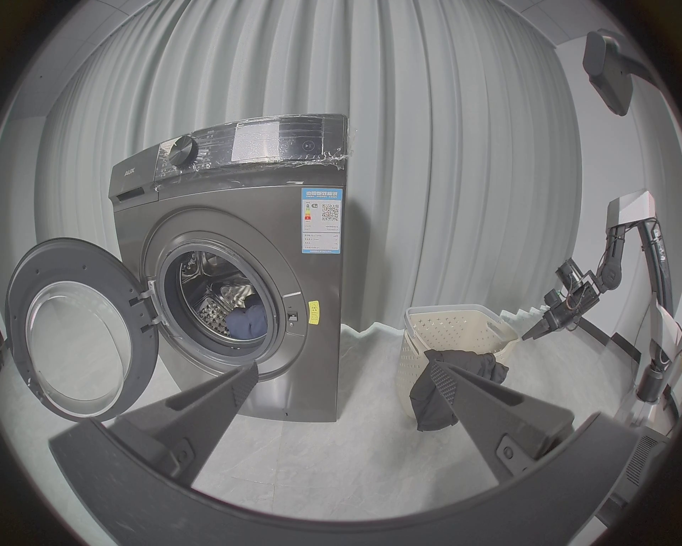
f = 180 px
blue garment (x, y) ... (247,321)
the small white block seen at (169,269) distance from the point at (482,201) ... not visible
